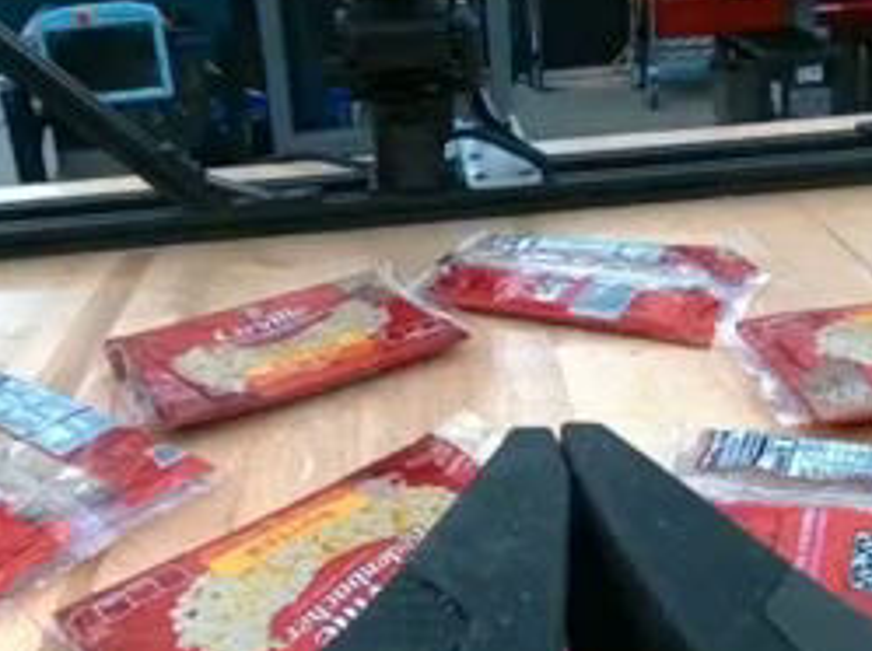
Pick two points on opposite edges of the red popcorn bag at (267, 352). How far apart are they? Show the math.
Physical size: about 15.2 cm
Edges: (128, 390), (429, 309)
Apparent size = sqrt((429 - 128)^2 + (390 - 309)^2) = 312 px
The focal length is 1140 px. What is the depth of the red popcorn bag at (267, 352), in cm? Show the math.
Depth = focal length * physical size / apparent size = 1140 * 15.2 / 312 = 55.5 cm
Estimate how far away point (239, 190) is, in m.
0.732
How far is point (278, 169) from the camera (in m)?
0.818
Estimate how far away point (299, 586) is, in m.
0.361
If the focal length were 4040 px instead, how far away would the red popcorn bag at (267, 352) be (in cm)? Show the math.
Depth = focal length * physical size / apparent size = 4040 * 15.2 / 312 = 196.8 cm
